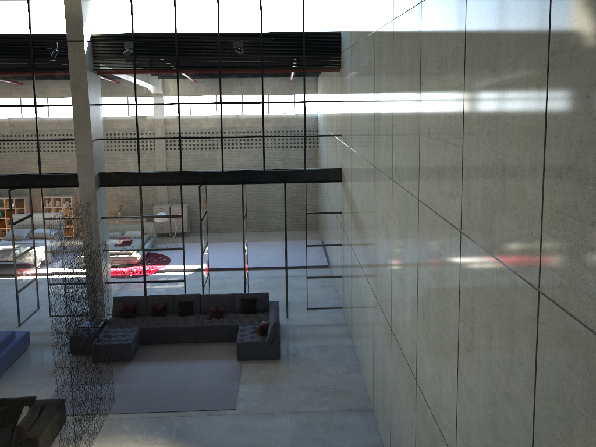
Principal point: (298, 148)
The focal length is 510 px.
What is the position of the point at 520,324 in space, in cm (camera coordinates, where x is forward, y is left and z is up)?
(354, -154, -122)

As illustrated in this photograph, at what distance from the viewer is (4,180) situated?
13.2 meters

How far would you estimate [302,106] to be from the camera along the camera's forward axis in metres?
13.3

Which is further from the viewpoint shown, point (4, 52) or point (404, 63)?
point (4, 52)

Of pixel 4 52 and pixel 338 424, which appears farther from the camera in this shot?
pixel 4 52

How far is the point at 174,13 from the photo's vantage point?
506 inches

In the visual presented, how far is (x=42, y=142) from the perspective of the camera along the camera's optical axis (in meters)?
13.1

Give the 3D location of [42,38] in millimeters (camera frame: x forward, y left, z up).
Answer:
(12826, 6424, 2767)

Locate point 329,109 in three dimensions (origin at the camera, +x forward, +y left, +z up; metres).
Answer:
(13.30, -0.81, 1.02)

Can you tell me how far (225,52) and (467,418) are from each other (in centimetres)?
1033

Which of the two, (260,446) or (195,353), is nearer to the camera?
(260,446)

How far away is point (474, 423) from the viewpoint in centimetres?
442

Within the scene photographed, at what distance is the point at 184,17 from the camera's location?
42.3ft

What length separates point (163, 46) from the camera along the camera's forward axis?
13.0m

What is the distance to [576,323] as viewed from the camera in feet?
9.39

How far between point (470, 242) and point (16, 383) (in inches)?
404

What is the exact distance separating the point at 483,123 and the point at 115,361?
10.2m

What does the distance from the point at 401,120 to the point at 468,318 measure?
3.01 metres

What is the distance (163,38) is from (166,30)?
0.67 feet

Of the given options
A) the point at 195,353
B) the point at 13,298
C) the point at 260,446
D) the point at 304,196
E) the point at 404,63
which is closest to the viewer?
the point at 404,63

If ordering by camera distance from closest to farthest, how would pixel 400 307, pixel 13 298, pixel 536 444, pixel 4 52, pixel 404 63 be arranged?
pixel 536 444
pixel 404 63
pixel 400 307
pixel 4 52
pixel 13 298

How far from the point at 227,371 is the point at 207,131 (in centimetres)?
576

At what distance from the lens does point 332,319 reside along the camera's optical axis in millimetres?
13224
